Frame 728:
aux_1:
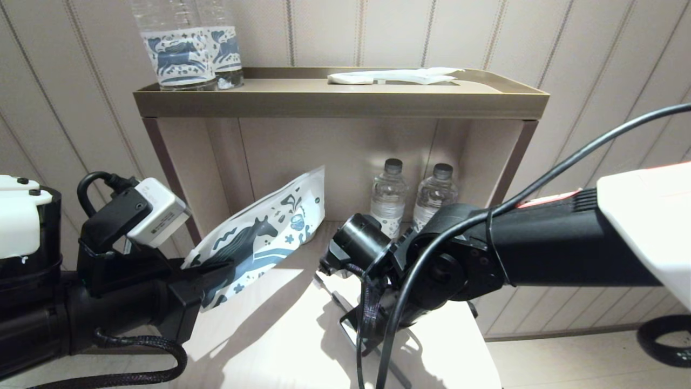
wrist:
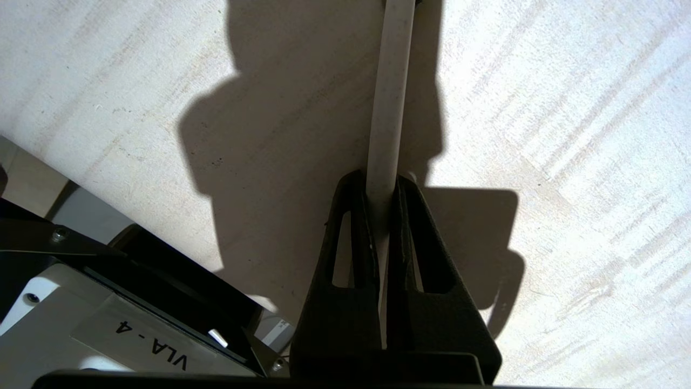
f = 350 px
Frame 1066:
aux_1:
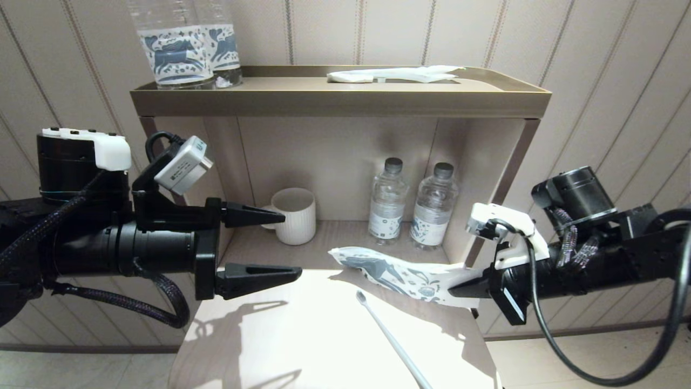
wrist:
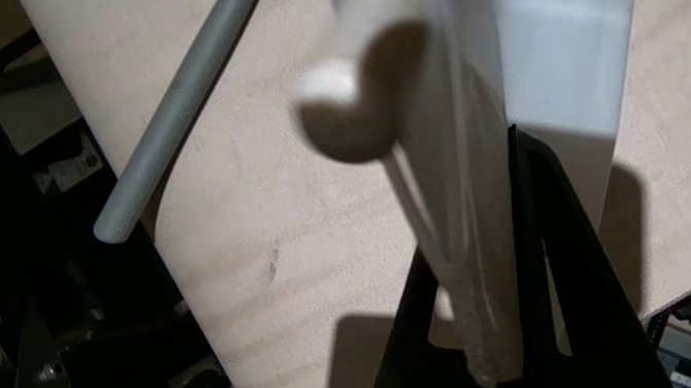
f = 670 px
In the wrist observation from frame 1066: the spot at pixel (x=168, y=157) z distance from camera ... 21.7 cm
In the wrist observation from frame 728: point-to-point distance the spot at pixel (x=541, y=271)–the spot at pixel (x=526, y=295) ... 1.1 cm
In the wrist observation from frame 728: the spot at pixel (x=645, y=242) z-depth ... 10.9 cm
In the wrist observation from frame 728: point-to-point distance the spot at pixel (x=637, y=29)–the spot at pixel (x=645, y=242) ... 6.4 cm
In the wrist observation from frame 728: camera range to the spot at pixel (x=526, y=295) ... 12.1 cm
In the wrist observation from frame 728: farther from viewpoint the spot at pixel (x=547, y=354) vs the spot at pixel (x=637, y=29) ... The spot at pixel (x=547, y=354)
